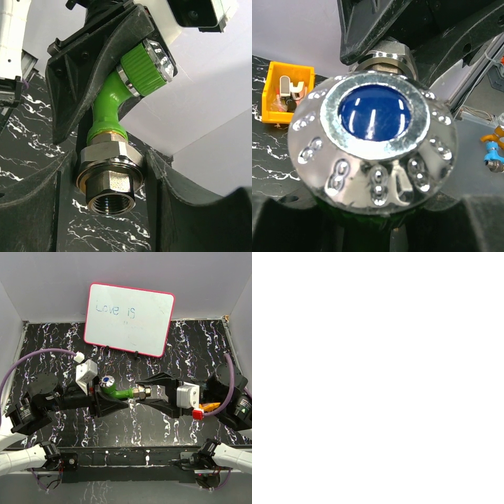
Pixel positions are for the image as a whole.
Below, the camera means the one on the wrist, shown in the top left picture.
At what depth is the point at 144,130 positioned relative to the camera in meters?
1.009

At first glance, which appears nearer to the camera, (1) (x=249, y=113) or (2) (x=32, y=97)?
(2) (x=32, y=97)

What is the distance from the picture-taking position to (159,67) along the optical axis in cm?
16.4

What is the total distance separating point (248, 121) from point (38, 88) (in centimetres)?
78.6

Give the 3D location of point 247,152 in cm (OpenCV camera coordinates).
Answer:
(44.5, 9.7, 83.5)

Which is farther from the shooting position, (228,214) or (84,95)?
(84,95)

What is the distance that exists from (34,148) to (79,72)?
46.4 centimetres

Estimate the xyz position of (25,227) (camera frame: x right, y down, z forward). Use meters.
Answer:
(-0.028, 0.029, 0.063)

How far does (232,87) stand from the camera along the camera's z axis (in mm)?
850

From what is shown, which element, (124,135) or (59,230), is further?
(124,135)

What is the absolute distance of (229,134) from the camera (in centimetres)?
93.0

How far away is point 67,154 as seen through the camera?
5.14 inches

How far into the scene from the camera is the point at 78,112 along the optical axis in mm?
177

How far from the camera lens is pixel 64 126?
0.175 meters

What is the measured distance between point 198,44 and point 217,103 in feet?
0.891

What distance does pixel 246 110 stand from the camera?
0.925 metres

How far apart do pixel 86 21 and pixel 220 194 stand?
0.792 metres
